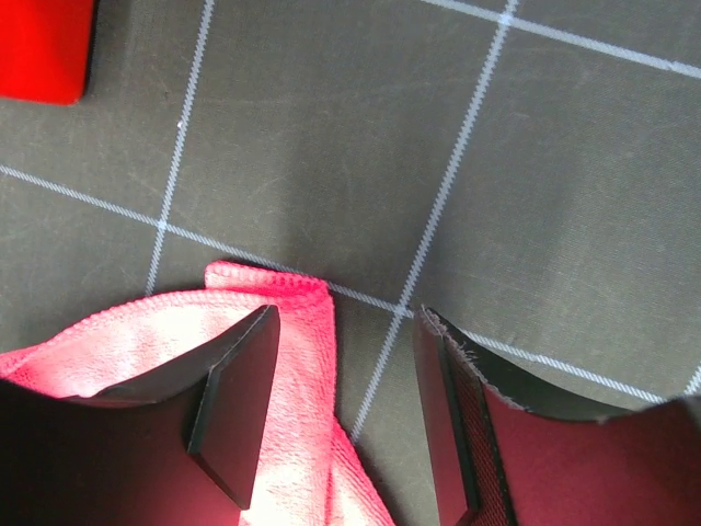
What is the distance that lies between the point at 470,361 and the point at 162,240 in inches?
5.47

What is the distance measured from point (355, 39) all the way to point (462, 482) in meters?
0.14

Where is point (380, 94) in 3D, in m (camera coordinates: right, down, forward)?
(0.010, -0.060, 0.153)

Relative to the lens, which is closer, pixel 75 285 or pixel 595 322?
pixel 595 322

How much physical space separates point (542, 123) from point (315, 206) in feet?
0.28

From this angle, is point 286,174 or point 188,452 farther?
point 286,174

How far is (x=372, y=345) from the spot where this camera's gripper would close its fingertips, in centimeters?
3.0

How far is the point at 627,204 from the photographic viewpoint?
0.480ft

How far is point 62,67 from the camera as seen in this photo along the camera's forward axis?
0.501 feet

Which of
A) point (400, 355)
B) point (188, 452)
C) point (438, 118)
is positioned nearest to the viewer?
point (188, 452)

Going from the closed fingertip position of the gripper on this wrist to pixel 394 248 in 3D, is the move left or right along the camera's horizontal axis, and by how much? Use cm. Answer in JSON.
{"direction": "right", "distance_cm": 1.9}

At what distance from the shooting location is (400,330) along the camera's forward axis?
170mm

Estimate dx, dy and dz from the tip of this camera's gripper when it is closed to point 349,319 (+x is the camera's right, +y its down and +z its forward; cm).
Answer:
(0.2, 0.5, 2.3)

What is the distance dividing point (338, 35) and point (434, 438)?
0.14 m

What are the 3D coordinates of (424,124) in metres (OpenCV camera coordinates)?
(0.026, -0.049, 0.152)

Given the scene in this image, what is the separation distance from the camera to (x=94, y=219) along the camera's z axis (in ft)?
0.60

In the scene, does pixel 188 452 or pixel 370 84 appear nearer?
pixel 188 452

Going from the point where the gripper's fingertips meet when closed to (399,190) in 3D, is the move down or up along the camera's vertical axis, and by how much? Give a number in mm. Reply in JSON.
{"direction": "up", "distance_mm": 45}

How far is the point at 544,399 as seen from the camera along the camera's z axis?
0.07 meters

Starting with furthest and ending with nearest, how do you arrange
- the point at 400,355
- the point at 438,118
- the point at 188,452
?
1. the point at 400,355
2. the point at 438,118
3. the point at 188,452

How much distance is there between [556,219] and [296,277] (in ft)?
0.32

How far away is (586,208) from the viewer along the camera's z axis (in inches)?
5.86

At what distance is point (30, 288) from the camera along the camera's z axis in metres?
0.20

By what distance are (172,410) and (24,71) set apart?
0.455 ft

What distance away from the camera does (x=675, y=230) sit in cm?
14.5

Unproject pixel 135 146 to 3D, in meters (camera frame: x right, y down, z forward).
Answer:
(-0.088, -0.047, 0.173)

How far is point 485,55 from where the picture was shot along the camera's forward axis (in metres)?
0.14
